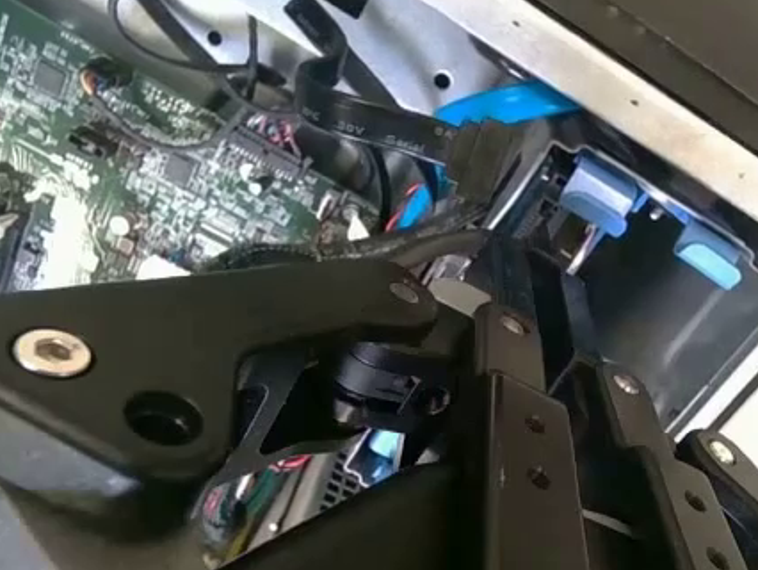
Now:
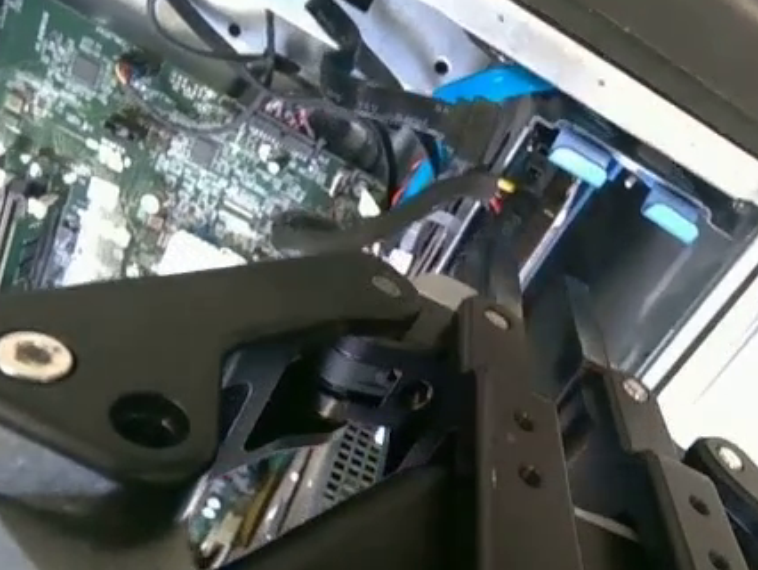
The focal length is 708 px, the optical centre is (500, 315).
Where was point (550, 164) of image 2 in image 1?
[568, 196]
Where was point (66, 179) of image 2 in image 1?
[28, 197]
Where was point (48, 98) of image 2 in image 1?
[8, 109]
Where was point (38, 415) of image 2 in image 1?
on the gripper
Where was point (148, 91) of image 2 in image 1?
[118, 103]
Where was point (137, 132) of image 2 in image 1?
[106, 147]
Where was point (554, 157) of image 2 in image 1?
[573, 187]
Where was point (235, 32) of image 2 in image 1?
[216, 41]
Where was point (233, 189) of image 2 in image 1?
[212, 211]
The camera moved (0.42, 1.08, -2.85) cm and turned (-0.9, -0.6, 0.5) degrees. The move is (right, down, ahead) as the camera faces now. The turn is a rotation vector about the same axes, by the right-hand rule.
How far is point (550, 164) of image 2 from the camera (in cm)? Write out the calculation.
Match in image 1: (568, 196)
Lens distortion: small
With the camera's turn undone = (568, 196) rotated by (0.9, 0.6, -0.5) degrees = (575, 184)
Parallax in x = 575 - 550 = 25 px
Pixels from centre = 575 - 500 = 75 px
Depth = (focal length * move right - pixels from centre * move ahead) / parallax = (708 * 0.42 - 75 * (-2.85)) / 25 = (297.36 - (-213.75)) / 25 = 511.11 / 25 = 20.4 cm
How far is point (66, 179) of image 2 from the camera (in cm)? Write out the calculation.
Match in image 1: (28, 197)
Lens distortion: small
With the camera's turn undone = (28, 197) rotated by (0.9, 0.6, -0.5) degrees = (36, 190)
Parallax in x = 36 - 66 = -30 px
Pixels from centre = 36 - 500 = -464 px
Depth = (focal length * move right - pixels from centre * move ahead) / parallax = (708 * 0.42 - (-464) * (-2.85)) / (-30) = (297.36 - 1322.4) / (-30) = -1025.04 / (-30) = 34.2 cm
